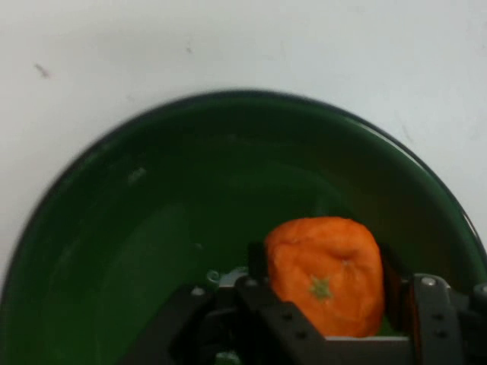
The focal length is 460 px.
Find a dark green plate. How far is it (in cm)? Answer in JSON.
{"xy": [163, 204], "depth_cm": 24.3}
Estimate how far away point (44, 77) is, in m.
0.260
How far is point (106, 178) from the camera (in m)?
0.228
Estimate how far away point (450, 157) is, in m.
0.242
